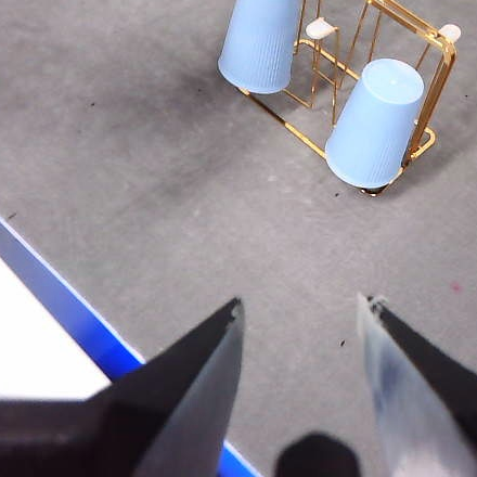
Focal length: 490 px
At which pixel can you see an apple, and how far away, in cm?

I don't see any apple in this image.

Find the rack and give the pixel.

[445, 64]

